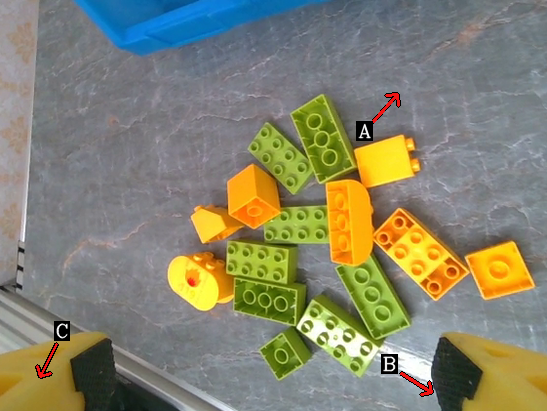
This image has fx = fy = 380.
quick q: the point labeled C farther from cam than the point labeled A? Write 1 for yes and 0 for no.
0

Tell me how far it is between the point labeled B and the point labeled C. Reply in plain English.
Just about 29.7 cm.

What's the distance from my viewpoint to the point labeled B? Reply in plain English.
Estimated at 28.9 cm.

